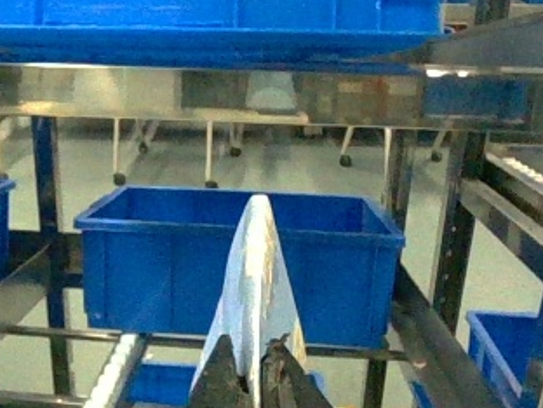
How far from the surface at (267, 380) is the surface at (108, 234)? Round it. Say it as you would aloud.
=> Ninety-five centimetres.
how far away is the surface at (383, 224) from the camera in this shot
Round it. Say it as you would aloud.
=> One hundred eleven centimetres.
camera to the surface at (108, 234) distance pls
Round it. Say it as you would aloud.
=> One hundred one centimetres.
